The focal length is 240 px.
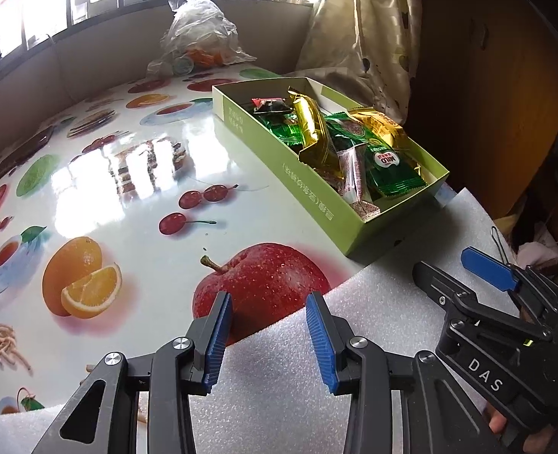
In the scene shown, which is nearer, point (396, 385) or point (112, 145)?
point (396, 385)

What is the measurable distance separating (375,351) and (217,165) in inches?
7.34

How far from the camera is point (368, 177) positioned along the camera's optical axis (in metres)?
0.167

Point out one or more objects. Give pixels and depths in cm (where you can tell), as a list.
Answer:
- light green box [318,200]: 15.8 cm
- gold bar [313,130]: 16.5 cm
- white foam sheet [288,403]: 9.0 cm
- green Milo sachet [387,166]: 17.1 cm
- clear plastic bag [196,40]

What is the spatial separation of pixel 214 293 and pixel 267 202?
80mm

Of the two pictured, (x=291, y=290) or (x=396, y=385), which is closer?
(x=396, y=385)

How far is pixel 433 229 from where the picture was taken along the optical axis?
6.87 inches

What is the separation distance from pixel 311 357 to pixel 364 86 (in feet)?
2.278

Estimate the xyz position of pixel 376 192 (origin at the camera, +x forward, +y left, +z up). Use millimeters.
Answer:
(165, -73, 27)

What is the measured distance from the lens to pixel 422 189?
0.156 meters

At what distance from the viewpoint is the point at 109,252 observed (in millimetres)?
134

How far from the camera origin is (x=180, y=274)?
0.435 feet

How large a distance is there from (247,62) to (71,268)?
1.873ft

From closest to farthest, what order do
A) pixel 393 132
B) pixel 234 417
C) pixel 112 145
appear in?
pixel 234 417 < pixel 393 132 < pixel 112 145

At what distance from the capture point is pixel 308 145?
0.161m

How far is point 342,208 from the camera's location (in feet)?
0.458

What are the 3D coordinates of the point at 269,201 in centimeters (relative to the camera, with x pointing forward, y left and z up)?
(17.8, 0.7, 1.9)

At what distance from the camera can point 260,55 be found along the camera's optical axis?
0.585 m
